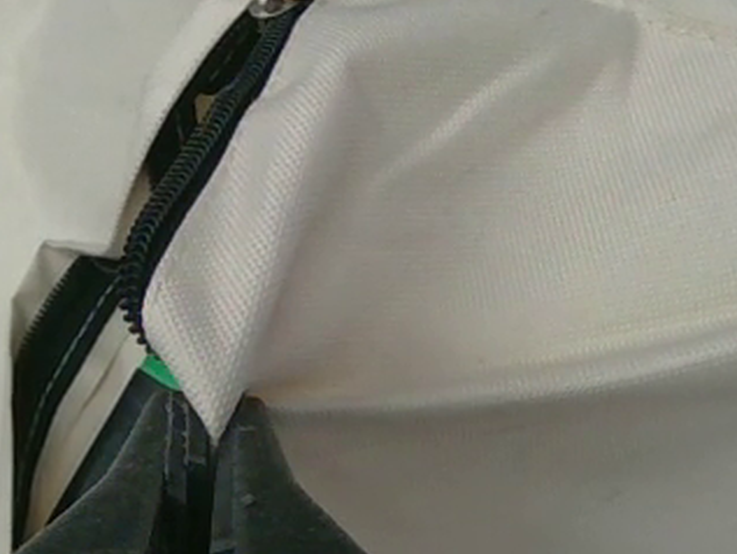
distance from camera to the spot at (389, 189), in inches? 7.2 inches
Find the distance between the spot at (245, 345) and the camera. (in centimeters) 14.4 centimeters
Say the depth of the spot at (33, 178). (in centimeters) 29.4 centimeters
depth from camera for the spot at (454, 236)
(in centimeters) 18.9 centimeters
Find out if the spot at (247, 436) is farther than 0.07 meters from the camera yes
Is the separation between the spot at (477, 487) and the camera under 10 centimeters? no
